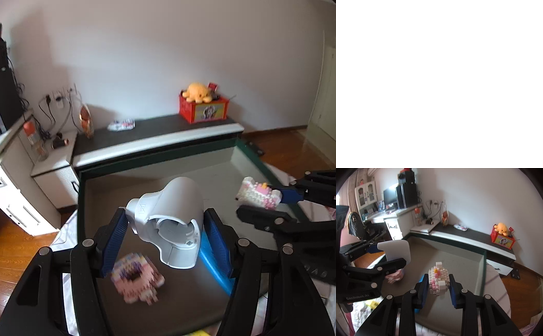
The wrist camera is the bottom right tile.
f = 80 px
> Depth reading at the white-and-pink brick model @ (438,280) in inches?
3.8 inches
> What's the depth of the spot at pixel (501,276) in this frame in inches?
35.9 inches
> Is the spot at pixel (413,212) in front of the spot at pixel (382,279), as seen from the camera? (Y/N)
N
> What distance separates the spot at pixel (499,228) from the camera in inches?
27.3 inches
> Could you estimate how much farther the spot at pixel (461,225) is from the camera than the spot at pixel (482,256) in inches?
34.3 inches
